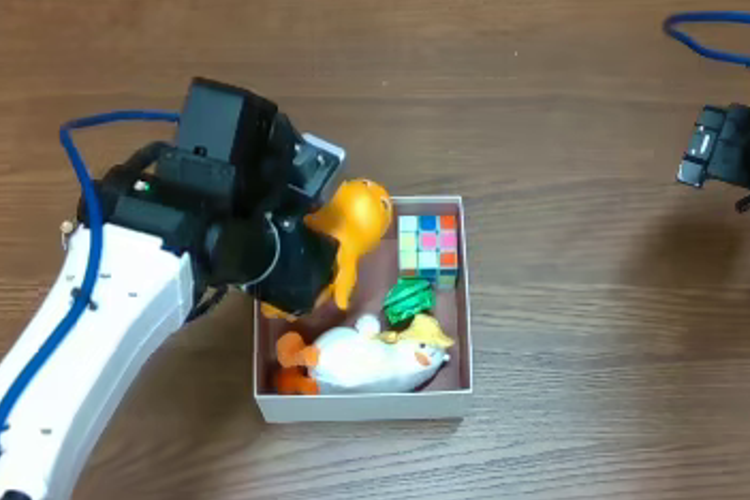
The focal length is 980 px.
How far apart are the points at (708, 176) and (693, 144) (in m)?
0.04
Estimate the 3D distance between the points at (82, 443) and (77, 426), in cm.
1.3
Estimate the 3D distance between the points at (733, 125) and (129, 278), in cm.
51.5
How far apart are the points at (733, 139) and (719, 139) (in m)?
0.01
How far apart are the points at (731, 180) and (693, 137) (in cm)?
5.6
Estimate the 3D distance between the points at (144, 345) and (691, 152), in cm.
49.9
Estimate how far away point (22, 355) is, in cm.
47.5
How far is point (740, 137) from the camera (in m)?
0.79
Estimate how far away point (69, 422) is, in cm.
45.8
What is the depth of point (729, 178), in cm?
78.5
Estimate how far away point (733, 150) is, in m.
0.79
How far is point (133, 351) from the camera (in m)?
0.51
